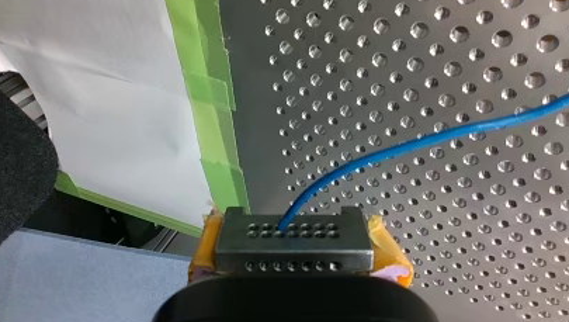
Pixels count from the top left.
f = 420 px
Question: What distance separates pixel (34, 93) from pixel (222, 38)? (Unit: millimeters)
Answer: I get 317 mm.

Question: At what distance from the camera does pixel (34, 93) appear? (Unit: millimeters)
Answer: Roughly 489 mm from the viewpoint.

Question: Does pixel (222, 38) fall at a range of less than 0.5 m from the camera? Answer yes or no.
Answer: yes

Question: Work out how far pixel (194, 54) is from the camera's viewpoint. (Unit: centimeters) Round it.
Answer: The camera is 31 cm from pixel (194, 54).

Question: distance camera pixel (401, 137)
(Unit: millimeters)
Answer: Approximately 277 mm.

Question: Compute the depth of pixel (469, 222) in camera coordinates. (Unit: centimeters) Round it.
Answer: Around 30 cm.

